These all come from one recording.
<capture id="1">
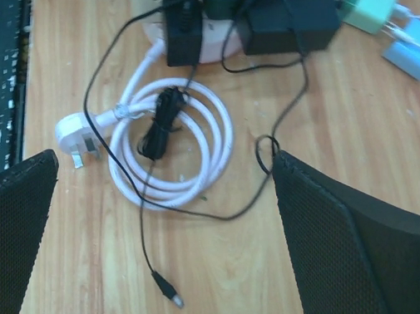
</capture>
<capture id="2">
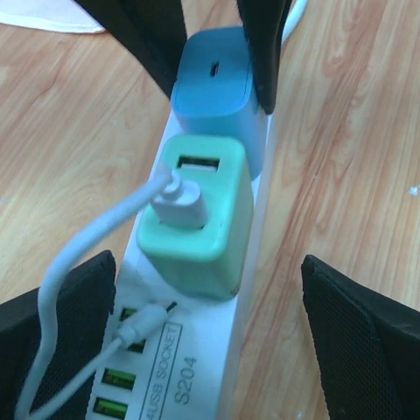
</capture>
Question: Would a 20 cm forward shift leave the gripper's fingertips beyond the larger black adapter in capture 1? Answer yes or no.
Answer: Yes.

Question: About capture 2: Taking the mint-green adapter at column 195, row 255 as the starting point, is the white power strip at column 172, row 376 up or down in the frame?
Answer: Down.

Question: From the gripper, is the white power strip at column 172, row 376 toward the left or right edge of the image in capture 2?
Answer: Left.

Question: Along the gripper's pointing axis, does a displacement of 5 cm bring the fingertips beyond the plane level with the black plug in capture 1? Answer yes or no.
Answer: No.

